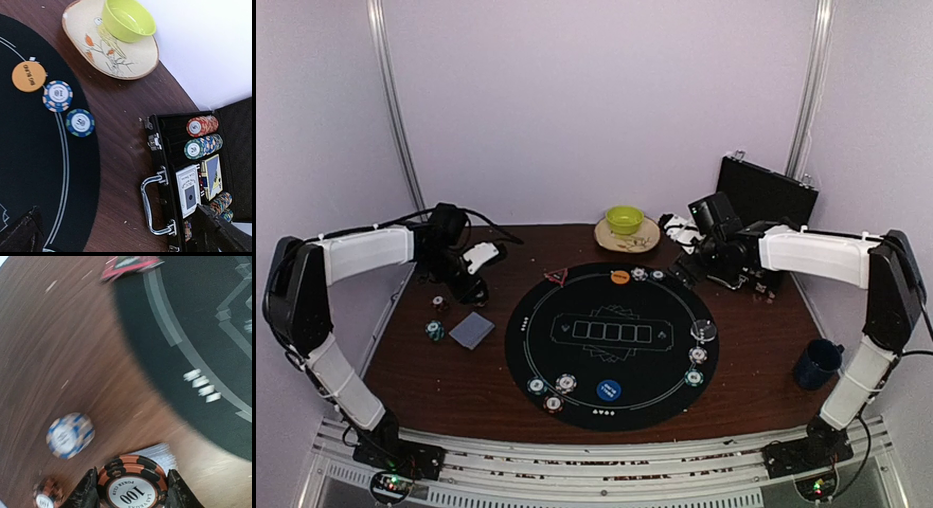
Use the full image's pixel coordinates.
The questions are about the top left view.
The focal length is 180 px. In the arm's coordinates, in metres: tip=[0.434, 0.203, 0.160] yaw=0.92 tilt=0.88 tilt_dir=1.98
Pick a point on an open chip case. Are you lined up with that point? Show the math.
Open chip case: at (207, 155)
Where the gripper would land if lowered straight down: (63, 198)
Offset right in the image ≈ 0.292 m
Offset up in the image ≈ 0.067 m
Image right, in the arm's axes = (cos(yaw), sin(yaw)) = (cos(0.92), sin(0.92)) = (0.606, 0.796)
Image up, in the arm's axes = (-sin(yaw), cos(yaw)) = (-0.796, 0.606)
Move = offset right · image right + offset up · image up = 0.292 · (0.606, 0.796) + 0.067 · (-0.796, 0.606) = (0.124, 0.273) m
Target = tip + move = (0.434, 0.203) + (0.124, 0.273) = (0.558, 0.476) m
Length of the move = √(0.124² + 0.273²) = 0.300 m
Lined up (within 0.02 m)? 0.300 ≥ 0.02, so no
